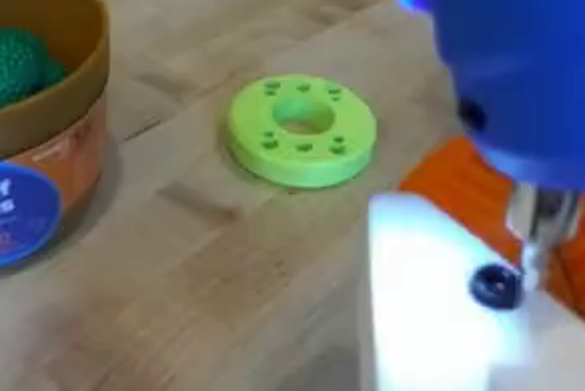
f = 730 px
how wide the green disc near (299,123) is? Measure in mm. Approximately 87 millimeters.
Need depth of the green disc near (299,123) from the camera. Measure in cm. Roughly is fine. The depth is 45 centimeters.
